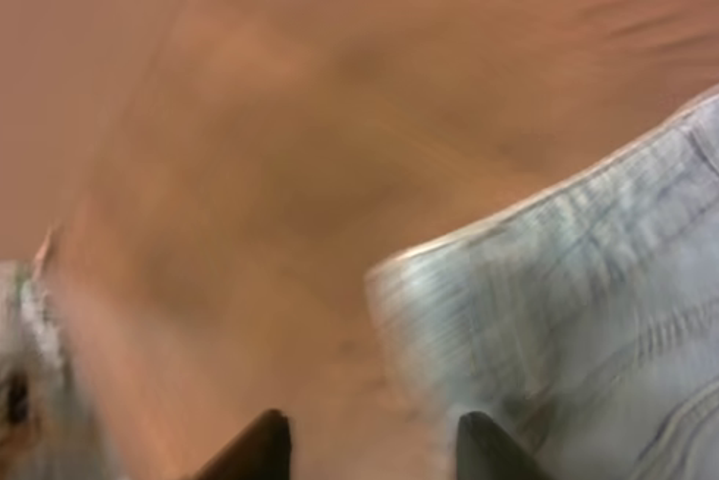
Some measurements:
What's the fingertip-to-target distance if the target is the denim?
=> I estimate 188 mm.
